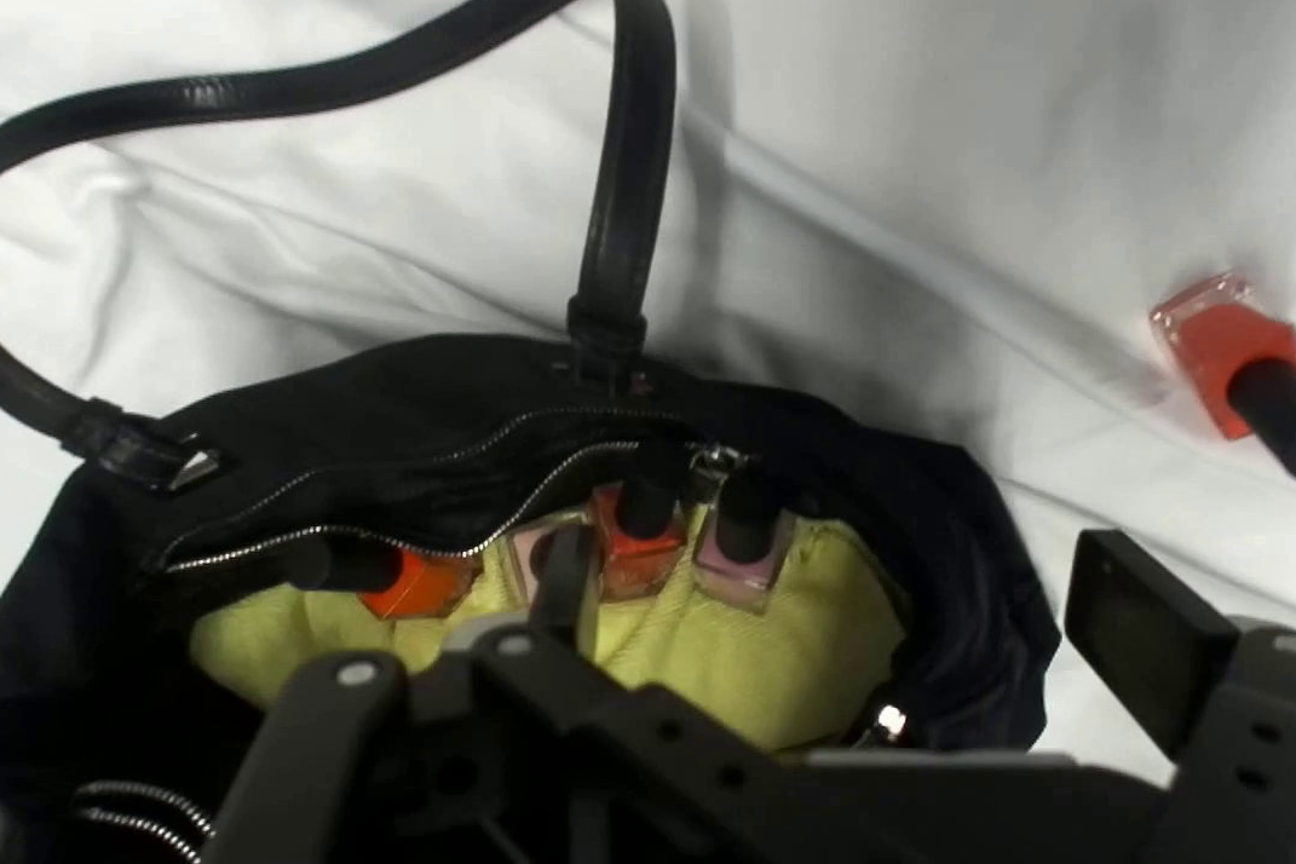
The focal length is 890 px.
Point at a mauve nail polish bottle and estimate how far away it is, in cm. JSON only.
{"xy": [748, 529], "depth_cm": 25.0}
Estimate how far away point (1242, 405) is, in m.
0.233
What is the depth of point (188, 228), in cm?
31.7
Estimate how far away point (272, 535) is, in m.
0.264
